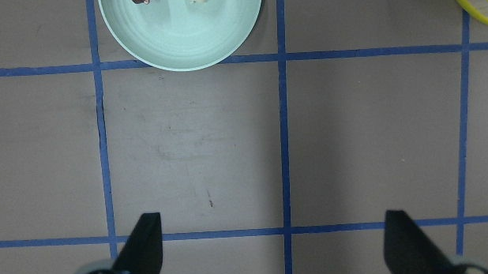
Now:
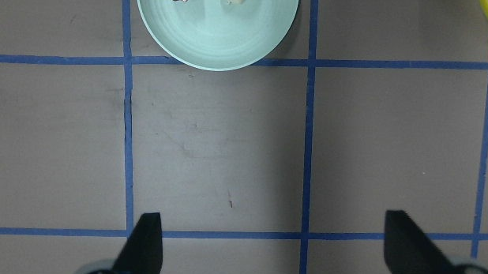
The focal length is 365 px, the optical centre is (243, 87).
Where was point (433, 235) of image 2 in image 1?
[420, 222]
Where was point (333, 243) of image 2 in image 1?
[317, 236]
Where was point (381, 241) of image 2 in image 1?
[364, 231]
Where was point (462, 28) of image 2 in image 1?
[431, 12]
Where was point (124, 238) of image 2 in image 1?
[107, 244]
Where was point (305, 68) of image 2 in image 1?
[276, 62]
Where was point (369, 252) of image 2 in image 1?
[354, 243]
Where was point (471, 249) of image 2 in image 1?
[456, 233]
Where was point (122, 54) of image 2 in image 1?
[90, 61]
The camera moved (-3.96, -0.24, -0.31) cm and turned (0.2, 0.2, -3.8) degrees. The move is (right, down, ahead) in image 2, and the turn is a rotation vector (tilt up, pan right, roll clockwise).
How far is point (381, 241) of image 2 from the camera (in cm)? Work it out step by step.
Same point in image 1: (364, 231)
Lens distortion: small
Without the rotation = (364, 231) rotated by (-0.2, -0.2, 3.8) degrees = (353, 240)
Parallax in x = 353 - 381 = -28 px
Pixels from centre = 353 - 243 = 110 px
Depth = (focal length * move right - pixels from centre * move ahead) / parallax = (365 * (-3.96) - 110 * (-0.31)) / (-28) = (-1445.4 - (-34.1)) / (-28) = -1411.3 / (-28) = 50.4 cm
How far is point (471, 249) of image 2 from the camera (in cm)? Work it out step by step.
Same point in image 1: (456, 233)
Lens distortion: small
Without the rotation = (456, 233) rotated by (-0.2, -0.2, 3.8) degrees = (444, 248)
Parallax in x = 444 - 471 = -27 px
Pixels from centre = 444 - 243 = 201 px
Depth = (focal length * move right - pixels from centre * move ahead) / parallax = (365 * (-3.96) - 201 * (-0.31)) / (-27) = (-1445.4 - (-62.31)) / (-27) = -1383.09 / (-27) = 51.2 cm
